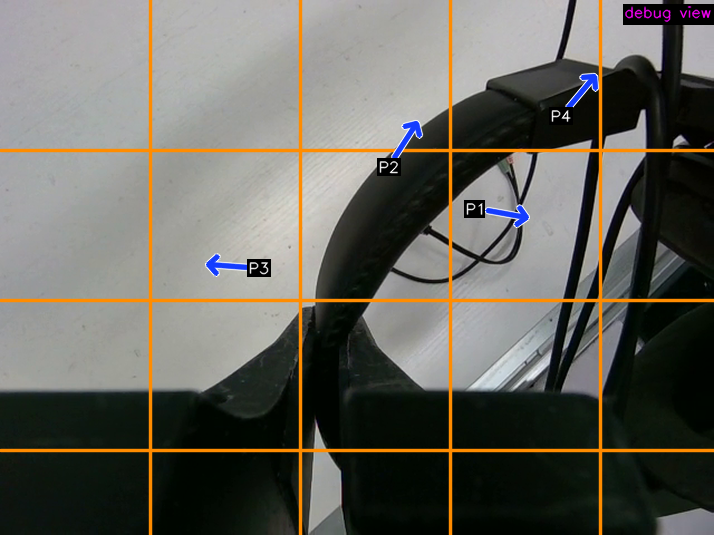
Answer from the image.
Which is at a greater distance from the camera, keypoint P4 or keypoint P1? keypoint P1
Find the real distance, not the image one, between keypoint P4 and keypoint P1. 315 millimeters
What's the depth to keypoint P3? 352 millimeters
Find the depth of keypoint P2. 378 millimeters
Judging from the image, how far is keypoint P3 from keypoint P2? 213 millimeters
